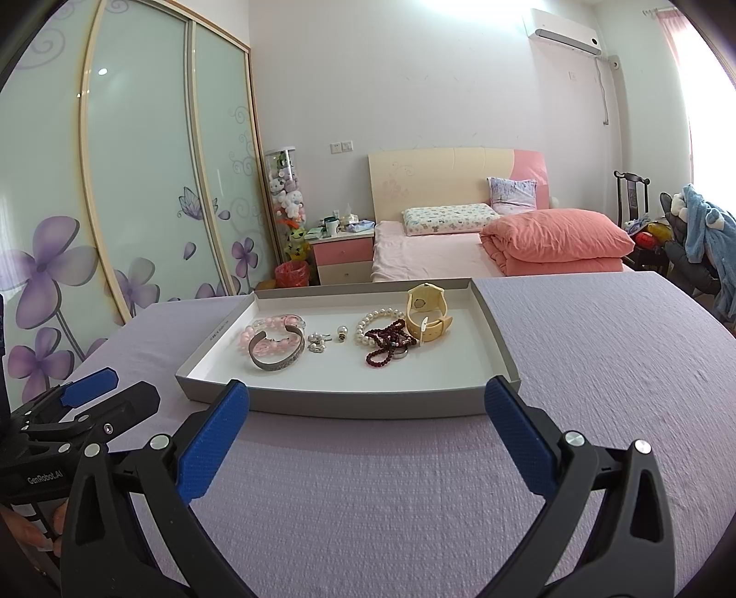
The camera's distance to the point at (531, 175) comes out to 1.88 meters.
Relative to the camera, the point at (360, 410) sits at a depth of 0.21 meters.
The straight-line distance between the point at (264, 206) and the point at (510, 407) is 2.39 meters.
